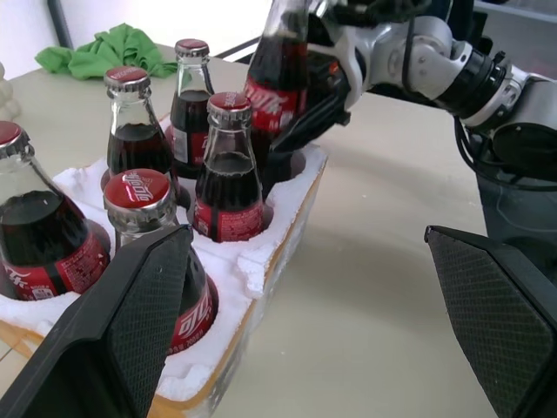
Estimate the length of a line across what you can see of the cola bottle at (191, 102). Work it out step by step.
True size ≈ 12.1 cm
Opposite edges: (187, 177), (196, 39)
Size in the image = √((196 - 187)² + (177 - 39)²) = 138 px
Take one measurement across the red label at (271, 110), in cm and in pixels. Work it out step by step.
True size ≈ 3.2 cm
Opposite edges: (267, 131), (276, 91)
Size in the image = √((276 - 267)² + (131 - 91)²) = 41 px
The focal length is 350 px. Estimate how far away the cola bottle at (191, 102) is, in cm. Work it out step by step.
Depth = focal length · true size / size in the image = 350 · 12.1 / 138 = 30.7 cm
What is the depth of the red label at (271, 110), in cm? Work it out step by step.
Depth = focal length · true size / size in the image = 350 · 3.2 / 41 = 27.3 cm
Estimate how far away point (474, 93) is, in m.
0.309
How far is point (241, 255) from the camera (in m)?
0.234
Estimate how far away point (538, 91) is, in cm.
30.2
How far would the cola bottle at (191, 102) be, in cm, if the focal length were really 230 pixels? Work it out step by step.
Depth = focal length · true size / size in the image = 230 · 12.1 / 138 = 20.2 cm
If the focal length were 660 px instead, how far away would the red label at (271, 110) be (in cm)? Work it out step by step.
Depth = focal length · true size / size in the image = 660 · 3.2 / 41 = 51.5 cm
